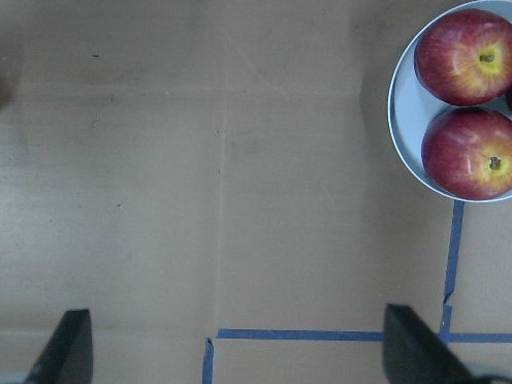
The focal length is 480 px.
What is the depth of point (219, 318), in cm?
47.1
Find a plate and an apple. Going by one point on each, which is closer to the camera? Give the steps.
Plate: at (414, 106), depth ~ 43.8 cm
Apple: at (469, 55), depth ~ 37.1 cm
Compare the depths: 37.1 < 43.8
Answer: apple
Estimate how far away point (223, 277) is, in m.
0.47
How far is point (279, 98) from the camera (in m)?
0.44
